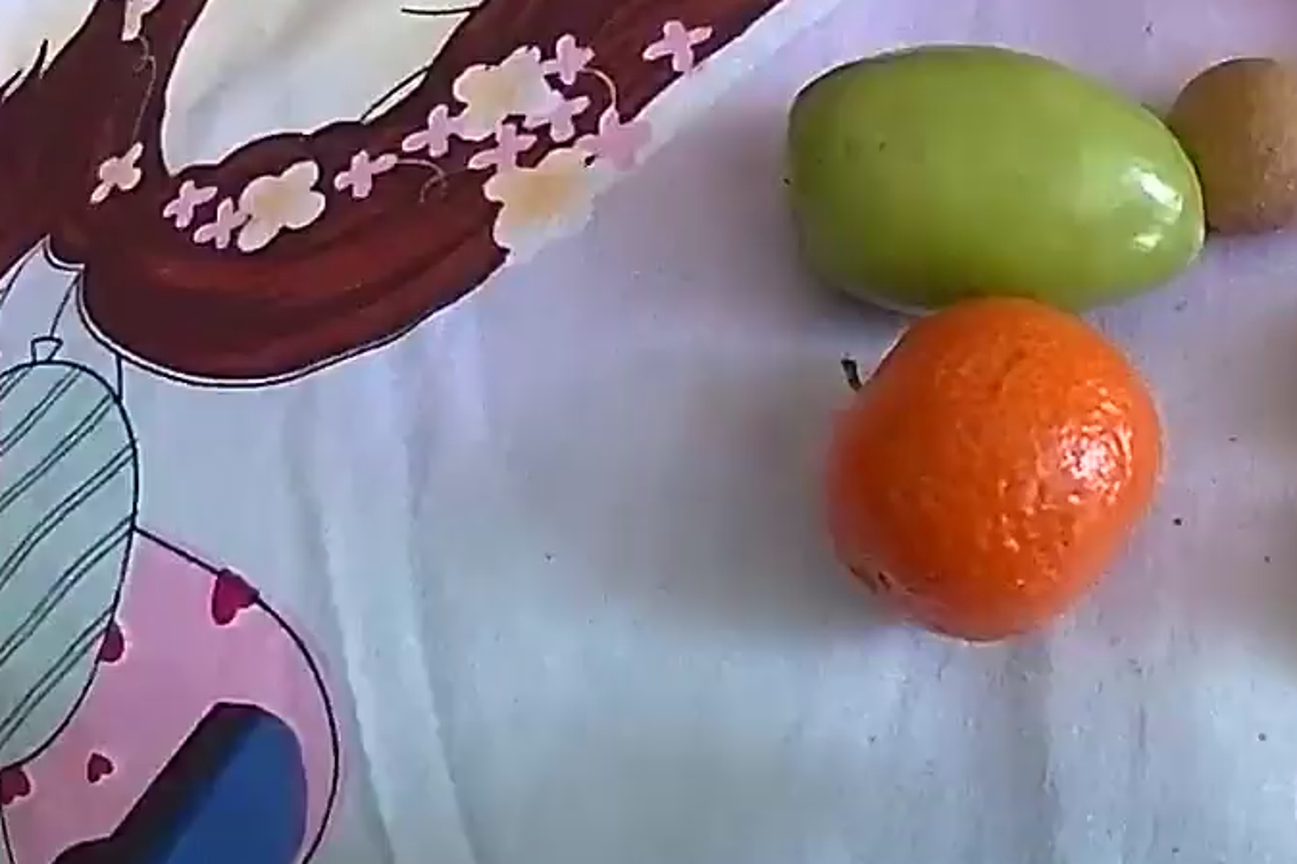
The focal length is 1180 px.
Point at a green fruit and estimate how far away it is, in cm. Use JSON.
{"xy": [947, 172], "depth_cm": 14.4}
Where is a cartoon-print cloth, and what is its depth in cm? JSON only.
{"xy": [154, 214], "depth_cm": 18.9}
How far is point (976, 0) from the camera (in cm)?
18.2
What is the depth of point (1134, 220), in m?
0.145
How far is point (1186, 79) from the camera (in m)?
0.173
